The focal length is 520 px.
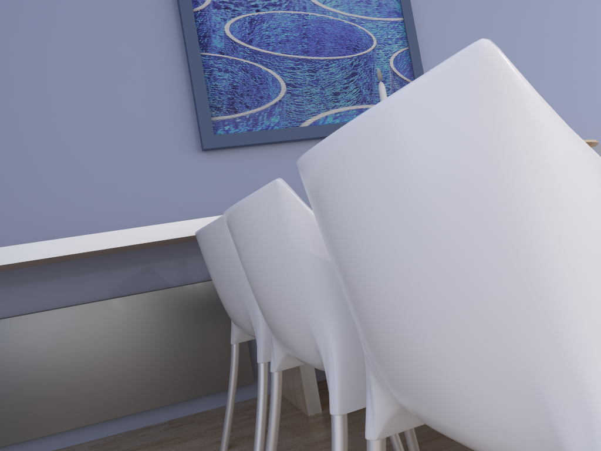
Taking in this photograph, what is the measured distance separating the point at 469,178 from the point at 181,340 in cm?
209

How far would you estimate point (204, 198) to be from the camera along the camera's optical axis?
2.48m

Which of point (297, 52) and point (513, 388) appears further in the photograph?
point (297, 52)

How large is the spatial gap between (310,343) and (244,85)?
1.80 meters

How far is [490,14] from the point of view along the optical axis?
10.2 ft

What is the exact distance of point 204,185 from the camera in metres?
2.49

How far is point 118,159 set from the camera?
2.38m

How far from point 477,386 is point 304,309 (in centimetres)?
52

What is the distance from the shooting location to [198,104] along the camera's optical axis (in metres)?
2.44

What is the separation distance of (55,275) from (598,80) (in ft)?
10.9

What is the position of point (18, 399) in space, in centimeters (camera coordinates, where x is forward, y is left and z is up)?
(210, 114, -70)

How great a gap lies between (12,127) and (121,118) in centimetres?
46

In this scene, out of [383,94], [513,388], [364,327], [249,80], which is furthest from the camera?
[249,80]

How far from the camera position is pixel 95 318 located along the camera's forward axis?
2.21 metres

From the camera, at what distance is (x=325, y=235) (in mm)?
642

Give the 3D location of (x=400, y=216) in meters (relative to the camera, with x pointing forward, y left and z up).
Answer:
(0.47, -0.09, 0.01)

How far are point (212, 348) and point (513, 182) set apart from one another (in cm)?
212

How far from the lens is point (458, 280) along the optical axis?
0.44 meters

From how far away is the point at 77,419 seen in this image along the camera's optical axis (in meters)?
2.16

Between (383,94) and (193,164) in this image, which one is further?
(193,164)

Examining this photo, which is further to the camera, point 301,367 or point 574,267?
point 301,367

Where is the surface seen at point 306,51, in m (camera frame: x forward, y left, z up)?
(2.64, -0.03, 0.88)

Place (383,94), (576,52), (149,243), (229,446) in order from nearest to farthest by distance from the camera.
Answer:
(383,94), (229,446), (149,243), (576,52)
